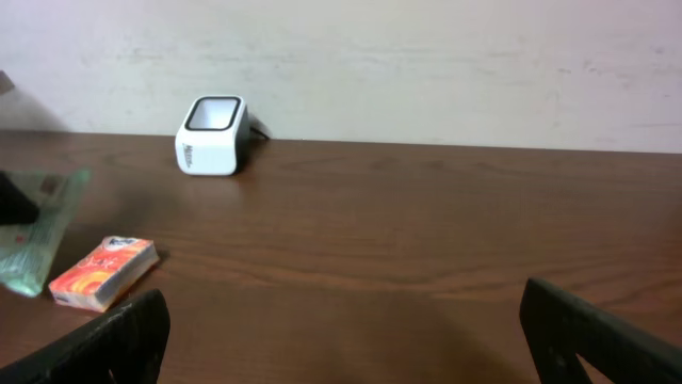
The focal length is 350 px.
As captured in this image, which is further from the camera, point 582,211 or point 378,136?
point 378,136

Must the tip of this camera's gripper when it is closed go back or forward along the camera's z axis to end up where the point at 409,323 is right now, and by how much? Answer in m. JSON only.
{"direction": "forward", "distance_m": 0.189}

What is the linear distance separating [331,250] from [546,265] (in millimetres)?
214

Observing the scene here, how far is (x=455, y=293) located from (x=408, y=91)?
35.5 cm

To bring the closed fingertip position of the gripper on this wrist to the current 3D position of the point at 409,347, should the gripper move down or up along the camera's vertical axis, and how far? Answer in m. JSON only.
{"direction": "down", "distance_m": 0.086}

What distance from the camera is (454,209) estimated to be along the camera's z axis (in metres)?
0.427

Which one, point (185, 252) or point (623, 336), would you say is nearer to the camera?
point (623, 336)

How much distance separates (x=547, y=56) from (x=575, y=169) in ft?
0.573

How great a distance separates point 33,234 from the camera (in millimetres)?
312

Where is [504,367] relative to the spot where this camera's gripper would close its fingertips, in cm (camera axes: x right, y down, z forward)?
(12.2, 9.4, 15.5)

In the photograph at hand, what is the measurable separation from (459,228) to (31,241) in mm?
425

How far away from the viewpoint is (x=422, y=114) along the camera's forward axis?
1.887 ft

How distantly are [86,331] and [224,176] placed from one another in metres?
0.453

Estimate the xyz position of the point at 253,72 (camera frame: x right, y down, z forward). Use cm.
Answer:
(-14.0, -19.6, 57.1)

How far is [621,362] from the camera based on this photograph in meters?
0.063

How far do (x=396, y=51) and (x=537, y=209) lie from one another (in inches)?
11.91

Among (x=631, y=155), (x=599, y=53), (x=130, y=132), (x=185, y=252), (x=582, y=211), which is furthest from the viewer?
(x=130, y=132)

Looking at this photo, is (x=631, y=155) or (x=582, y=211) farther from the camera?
(x=631, y=155)

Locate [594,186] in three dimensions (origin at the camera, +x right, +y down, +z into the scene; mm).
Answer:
(354, -6, 473)

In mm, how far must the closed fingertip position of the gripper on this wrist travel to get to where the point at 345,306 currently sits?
216

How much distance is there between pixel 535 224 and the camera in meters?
0.399

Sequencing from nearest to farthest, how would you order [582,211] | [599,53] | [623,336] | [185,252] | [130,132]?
1. [623,336]
2. [185,252]
3. [582,211]
4. [599,53]
5. [130,132]

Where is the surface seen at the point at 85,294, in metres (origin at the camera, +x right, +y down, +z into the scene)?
(-0.207, 0.086, 0.281)

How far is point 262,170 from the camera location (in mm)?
523

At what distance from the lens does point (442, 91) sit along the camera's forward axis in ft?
1.812

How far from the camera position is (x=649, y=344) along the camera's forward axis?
0.201 feet

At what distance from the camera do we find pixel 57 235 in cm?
32.1
